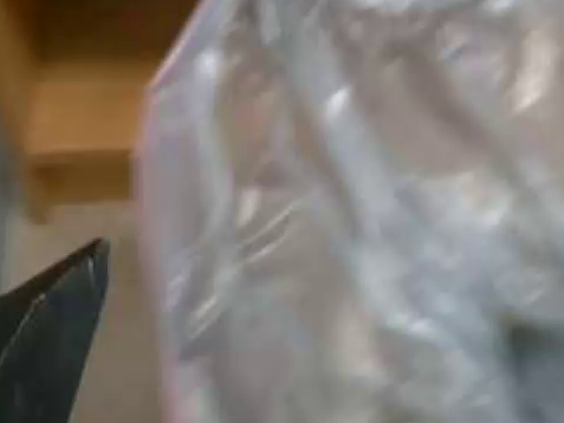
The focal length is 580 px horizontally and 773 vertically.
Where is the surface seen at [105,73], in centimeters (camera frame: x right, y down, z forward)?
(-15.0, -8.7, 50.1)

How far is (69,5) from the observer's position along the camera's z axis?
1.754 feet

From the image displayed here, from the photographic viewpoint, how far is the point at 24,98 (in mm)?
454

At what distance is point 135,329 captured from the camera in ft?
1.551

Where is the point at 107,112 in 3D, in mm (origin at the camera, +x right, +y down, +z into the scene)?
(-144, -60, 482)

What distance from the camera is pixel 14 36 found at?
0.441 metres

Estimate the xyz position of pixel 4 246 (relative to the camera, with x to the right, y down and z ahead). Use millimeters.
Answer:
(-239, 23, 501)

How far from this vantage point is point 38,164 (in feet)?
1.531

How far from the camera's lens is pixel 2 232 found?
507mm

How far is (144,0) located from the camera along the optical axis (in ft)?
1.794

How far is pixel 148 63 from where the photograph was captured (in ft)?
1.676

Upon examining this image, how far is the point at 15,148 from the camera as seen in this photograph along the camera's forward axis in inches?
17.78
